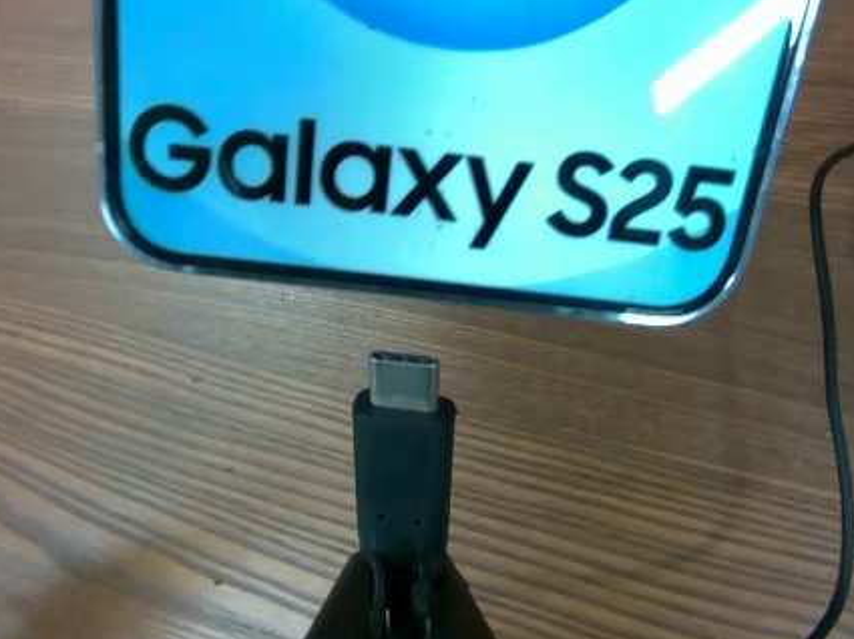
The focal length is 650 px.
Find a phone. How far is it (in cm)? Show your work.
Location: (481, 143)
Edge pixels: (103, 154), (776, 154)
Size in the image = 776 - 103 = 673 px
True size ~ 7.1 cm
Distance from the camera = focal length * true size / size in the image = 650 * 7.1 / 673 = 6.9 cm
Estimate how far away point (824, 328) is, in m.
0.28
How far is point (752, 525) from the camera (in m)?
0.28
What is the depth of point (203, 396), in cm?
36.1
